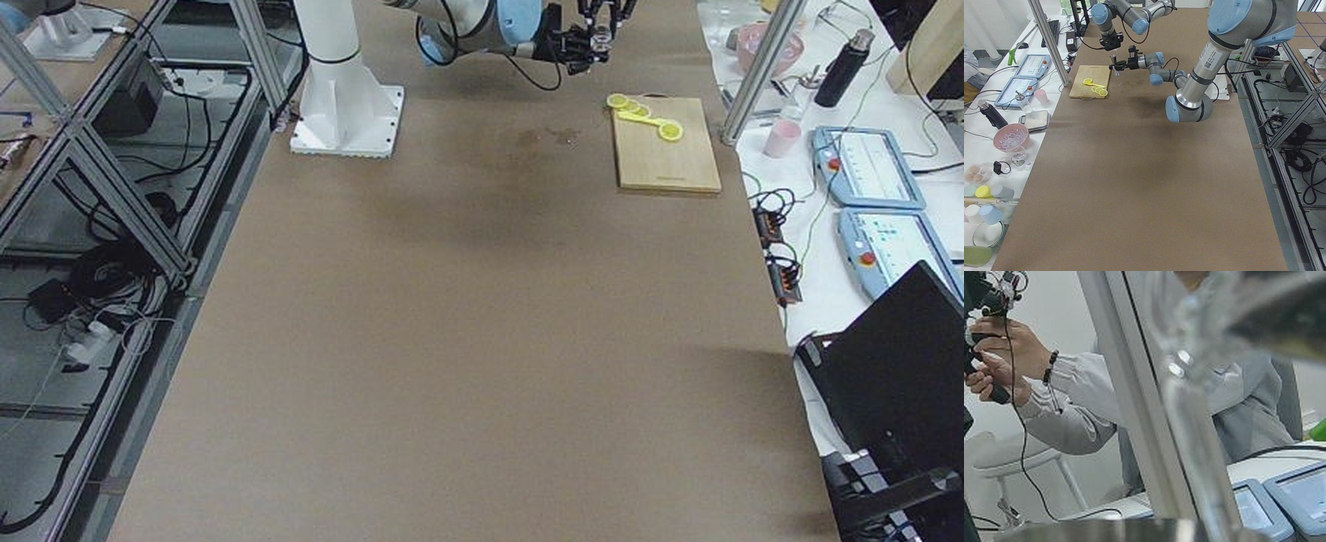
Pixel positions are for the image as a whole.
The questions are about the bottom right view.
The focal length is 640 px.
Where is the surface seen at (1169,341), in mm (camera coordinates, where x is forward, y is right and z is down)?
(156, 6, -16)

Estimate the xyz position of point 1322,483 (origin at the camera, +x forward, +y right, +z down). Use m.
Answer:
(0.953, 0.253, 0.111)

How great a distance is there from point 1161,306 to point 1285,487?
85.5 centimetres

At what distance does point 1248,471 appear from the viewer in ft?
3.761

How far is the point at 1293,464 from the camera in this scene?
1.114 meters

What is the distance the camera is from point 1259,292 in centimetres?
11.4

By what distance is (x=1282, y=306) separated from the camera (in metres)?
0.114

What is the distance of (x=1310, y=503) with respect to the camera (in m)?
0.899

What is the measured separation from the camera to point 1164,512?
487 mm

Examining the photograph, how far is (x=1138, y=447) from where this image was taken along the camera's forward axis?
18.93 inches

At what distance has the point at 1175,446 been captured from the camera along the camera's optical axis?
47.6cm

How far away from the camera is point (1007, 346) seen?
1093 mm

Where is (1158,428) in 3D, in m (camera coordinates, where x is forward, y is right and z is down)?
(0.472, 0.010, 0.016)
